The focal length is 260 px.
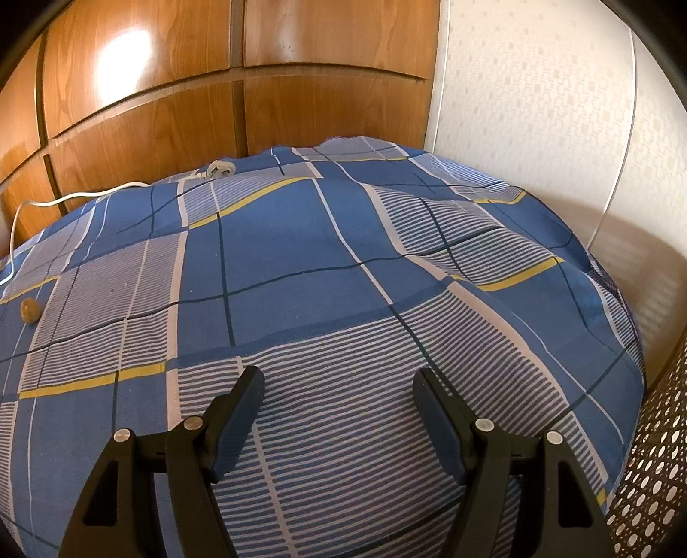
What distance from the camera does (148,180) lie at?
1.109ft

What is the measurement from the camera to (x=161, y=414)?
0.099m

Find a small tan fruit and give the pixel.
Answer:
(29, 310)

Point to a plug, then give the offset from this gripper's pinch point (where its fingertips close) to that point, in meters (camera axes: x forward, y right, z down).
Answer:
(219, 168), offset (0.154, -0.151, -0.204)

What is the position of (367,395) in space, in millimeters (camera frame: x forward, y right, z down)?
(117, 14, 44)

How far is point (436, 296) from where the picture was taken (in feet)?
0.520

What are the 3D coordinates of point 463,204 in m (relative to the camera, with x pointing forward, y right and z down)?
(0.281, 0.154, -0.117)

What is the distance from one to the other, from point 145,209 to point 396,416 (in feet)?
1.043

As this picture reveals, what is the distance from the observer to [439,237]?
0.200 metres

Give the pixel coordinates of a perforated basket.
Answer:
[649, 464]

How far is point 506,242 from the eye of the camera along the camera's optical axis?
0.183 m

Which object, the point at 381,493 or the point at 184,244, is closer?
the point at 381,493

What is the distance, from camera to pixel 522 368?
3.83 inches

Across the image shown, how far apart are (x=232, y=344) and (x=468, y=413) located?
0.117 meters

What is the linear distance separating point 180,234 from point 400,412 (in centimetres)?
23.4

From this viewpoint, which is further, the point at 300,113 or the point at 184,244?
the point at 300,113

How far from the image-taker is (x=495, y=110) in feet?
1.015

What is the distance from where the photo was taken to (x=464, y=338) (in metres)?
0.131

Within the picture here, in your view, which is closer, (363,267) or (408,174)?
(363,267)

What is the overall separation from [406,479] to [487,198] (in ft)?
1.184
